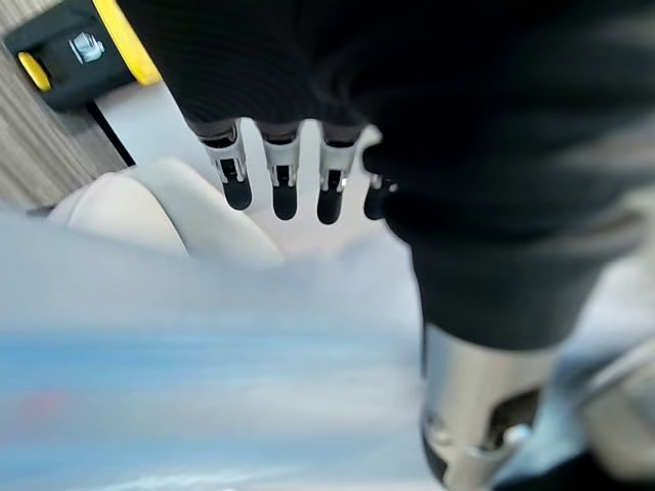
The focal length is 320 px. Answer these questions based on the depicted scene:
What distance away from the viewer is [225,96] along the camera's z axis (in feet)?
0.287

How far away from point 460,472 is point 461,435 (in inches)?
0.46

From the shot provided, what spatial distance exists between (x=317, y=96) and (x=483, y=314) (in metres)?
0.062

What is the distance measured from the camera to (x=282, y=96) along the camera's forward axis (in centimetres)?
8.1

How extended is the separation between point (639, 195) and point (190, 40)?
99mm

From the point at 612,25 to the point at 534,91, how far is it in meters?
0.015

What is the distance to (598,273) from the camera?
6.0cm

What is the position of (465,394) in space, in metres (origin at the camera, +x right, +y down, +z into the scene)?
(0.024, 0.024, 0.059)

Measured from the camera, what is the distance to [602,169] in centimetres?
6.0

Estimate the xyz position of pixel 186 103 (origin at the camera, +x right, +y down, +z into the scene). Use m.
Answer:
(-0.045, -0.049, 0.097)

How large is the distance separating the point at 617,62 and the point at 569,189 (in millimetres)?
20

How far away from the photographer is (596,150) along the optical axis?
0.192 ft

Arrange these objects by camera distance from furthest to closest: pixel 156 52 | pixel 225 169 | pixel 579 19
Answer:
pixel 225 169 → pixel 156 52 → pixel 579 19

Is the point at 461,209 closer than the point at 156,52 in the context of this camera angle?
Yes

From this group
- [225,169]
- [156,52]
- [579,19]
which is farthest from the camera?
[225,169]

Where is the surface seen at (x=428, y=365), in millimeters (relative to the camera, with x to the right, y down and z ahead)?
(19, 21, 66)

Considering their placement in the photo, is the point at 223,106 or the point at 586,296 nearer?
the point at 586,296

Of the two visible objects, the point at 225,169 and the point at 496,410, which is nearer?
the point at 496,410

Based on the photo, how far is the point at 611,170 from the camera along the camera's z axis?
61 mm

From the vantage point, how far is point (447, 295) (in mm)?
58

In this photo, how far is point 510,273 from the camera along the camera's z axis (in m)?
0.050

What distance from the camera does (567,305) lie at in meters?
0.051

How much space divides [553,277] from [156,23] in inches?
3.80
